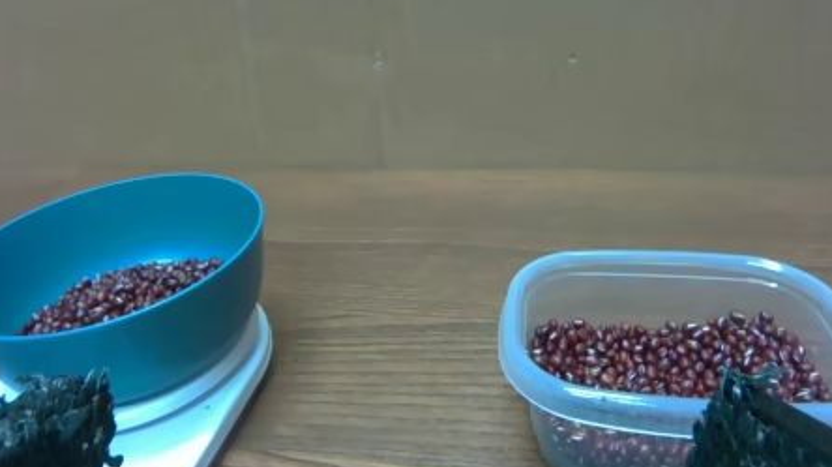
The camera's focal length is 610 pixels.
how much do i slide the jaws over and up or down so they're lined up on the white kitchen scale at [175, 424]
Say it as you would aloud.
Left twelve centimetres / down seventeen centimetres.

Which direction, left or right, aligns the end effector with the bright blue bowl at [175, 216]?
Left.

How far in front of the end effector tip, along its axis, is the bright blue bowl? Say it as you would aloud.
Twenty-nine centimetres.

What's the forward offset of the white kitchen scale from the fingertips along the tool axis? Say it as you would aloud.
Sixteen centimetres.

